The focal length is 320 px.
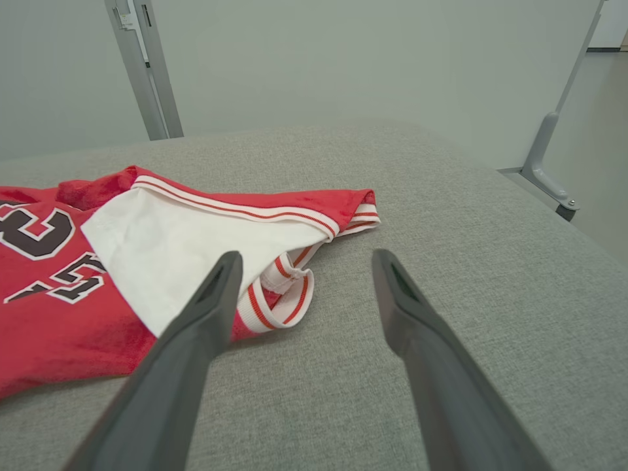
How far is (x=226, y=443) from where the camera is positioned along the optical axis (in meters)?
0.151

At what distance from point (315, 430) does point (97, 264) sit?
0.164 meters

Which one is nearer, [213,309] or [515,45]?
[213,309]

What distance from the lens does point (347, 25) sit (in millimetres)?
662

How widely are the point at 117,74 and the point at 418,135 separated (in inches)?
23.02

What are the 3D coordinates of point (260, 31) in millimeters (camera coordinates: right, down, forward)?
(-108, -409, 630)

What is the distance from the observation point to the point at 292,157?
364 mm

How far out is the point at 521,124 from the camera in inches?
36.04

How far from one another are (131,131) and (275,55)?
0.352 m

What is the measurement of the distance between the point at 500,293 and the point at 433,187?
0.439 feet

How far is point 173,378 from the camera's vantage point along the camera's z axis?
0.064 meters

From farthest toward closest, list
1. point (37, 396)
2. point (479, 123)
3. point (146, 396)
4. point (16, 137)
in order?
point (479, 123) > point (16, 137) > point (37, 396) > point (146, 396)

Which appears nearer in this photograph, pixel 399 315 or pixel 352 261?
pixel 399 315

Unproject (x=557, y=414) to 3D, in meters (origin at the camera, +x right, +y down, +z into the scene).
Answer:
(0.128, 0.094, 0.172)

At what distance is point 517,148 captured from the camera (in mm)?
967

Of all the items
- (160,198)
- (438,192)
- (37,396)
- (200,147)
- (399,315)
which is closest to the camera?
(399,315)

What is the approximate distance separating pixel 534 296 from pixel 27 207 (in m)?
0.373

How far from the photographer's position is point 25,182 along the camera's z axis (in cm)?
31.5

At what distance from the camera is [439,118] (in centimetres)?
84.4

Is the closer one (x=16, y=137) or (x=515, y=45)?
(x=16, y=137)

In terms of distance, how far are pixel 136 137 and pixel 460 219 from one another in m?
0.686

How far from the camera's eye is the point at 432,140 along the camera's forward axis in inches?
17.22

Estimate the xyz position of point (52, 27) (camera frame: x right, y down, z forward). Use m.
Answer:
(-0.472, -0.378, 0.531)
